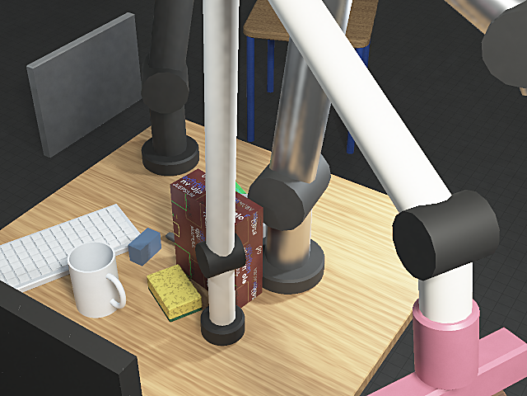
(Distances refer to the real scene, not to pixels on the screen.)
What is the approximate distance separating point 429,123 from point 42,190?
4.900 feet

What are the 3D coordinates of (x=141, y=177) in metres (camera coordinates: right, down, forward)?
(-0.256, -0.042, 1.623)

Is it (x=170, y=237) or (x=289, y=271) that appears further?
(x=170, y=237)

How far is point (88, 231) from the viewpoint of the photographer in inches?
57.43

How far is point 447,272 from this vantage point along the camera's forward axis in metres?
0.59

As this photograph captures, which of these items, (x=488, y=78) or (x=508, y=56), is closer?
(x=508, y=56)

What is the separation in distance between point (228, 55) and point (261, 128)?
2.09m

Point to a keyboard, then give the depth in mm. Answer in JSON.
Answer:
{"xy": [55, 243], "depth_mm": 1430}

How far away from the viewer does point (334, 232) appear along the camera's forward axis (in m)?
1.49

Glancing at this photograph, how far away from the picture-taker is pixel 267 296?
1.35m

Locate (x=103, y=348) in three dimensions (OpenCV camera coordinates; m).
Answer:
(-0.118, 0.111, 0.573)

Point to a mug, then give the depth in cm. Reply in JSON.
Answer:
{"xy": [95, 285], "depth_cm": 126.2}

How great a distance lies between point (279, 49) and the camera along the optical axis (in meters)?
3.55

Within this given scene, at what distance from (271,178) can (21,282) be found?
48.5 centimetres

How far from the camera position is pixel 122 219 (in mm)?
1487

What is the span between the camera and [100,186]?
160.0 cm

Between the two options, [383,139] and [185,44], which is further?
[185,44]

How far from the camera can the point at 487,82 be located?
130.91 inches

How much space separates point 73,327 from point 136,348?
684 millimetres
